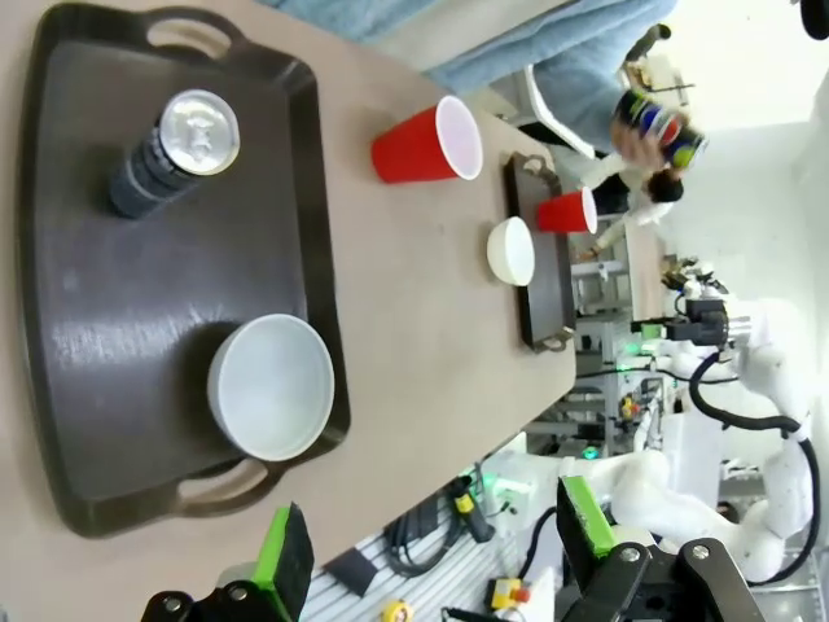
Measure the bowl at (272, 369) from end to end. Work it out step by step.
True size ≈ 11.9 cm
Opposite edges: (272, 315), (272, 460)
Size in the image = 460 - 315 = 145 px
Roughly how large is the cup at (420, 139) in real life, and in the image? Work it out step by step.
True size ≈ 13.0 cm
Opposite edges: (374, 142), (480, 136)
Size in the image = sqrt((480 - 374)^2 + (142 - 136)^2) = 106 px
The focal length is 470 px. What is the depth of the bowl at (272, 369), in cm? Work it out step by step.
Distance from the camera = focal length * true size / size in the image = 470 * 11.9 / 145 = 38.6 cm
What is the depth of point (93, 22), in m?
0.26
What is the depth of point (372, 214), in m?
0.55
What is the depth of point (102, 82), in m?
0.28
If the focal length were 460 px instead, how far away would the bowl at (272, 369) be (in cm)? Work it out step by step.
Distance from the camera = focal length * true size / size in the image = 460 * 11.9 / 145 = 37.8 cm
